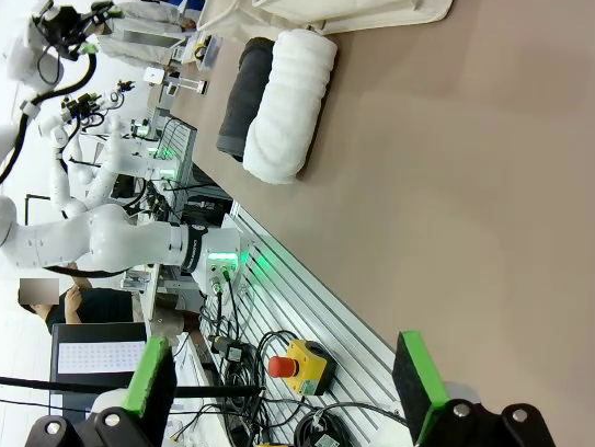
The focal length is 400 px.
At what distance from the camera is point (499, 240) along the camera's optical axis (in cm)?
28.2

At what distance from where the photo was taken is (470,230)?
0.307 metres

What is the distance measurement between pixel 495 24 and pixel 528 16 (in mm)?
36

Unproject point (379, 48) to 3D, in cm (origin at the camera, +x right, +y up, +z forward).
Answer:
(10.0, 21.3, 44.7)

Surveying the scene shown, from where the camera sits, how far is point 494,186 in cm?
29.2

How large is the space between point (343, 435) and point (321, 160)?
436 mm

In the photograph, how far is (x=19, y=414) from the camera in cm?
224.3

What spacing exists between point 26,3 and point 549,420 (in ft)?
19.159

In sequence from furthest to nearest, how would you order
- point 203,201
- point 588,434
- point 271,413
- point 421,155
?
point 203,201
point 271,413
point 421,155
point 588,434

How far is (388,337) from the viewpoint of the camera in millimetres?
366

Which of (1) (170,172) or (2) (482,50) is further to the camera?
(1) (170,172)

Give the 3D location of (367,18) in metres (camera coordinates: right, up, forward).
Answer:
(0.082, 0.241, 0.421)

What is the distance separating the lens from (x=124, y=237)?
90.7 cm

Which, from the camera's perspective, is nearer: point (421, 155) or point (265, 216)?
point (421, 155)

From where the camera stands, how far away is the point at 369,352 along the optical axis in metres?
0.596

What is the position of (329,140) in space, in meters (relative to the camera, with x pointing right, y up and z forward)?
(0.042, 0.108, 0.514)

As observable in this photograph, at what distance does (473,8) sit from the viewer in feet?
1.061

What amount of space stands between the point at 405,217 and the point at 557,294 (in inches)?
6.69

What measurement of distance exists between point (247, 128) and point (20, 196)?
5267mm

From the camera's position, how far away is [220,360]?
1.044 metres

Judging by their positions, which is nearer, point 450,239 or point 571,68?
point 571,68

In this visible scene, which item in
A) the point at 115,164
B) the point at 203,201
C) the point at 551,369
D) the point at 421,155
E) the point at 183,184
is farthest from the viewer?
the point at 203,201

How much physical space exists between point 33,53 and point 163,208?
1.542 metres
